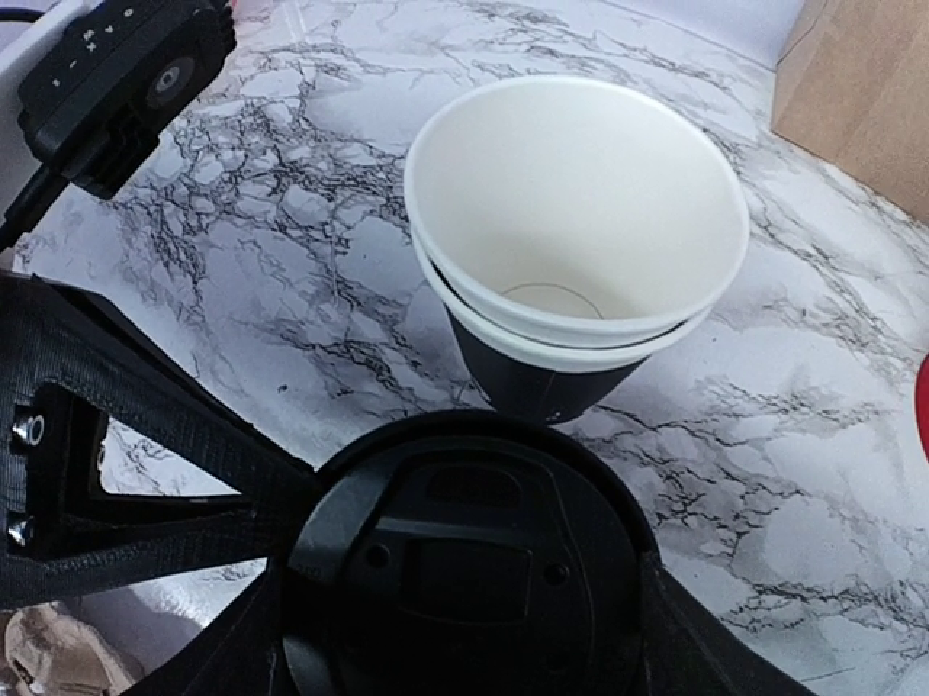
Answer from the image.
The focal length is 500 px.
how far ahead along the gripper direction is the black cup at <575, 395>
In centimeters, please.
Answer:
7.5
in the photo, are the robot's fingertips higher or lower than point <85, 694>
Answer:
higher
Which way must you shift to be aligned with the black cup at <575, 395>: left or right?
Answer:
right
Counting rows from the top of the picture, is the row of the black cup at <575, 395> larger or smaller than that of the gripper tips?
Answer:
smaller
